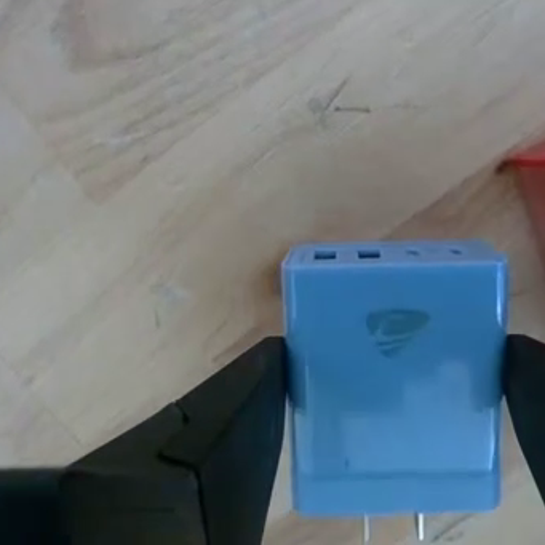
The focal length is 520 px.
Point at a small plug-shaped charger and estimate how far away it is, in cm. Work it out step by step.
Pixel: (395, 304)
Edges: (395, 242), (395, 513)
Apparent span = 513 − 242 = 271 px
True span ≈ 5.5 cm
Distance from the camera = focal length × true span / apparent span = 520 × 5.5 / 271 = 10.6 cm
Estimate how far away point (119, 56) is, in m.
0.115
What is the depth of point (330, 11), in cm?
11.2
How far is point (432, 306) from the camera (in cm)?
9.7
